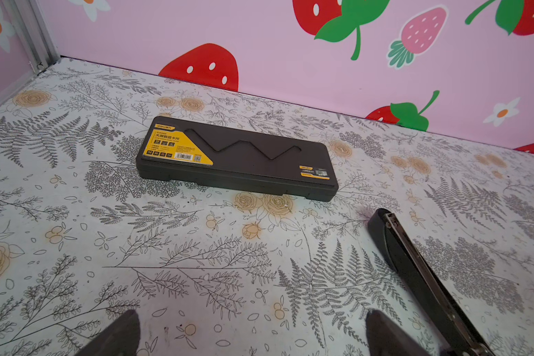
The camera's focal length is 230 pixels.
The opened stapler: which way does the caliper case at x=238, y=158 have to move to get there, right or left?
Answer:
right
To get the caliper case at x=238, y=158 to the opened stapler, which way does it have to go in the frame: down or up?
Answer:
down
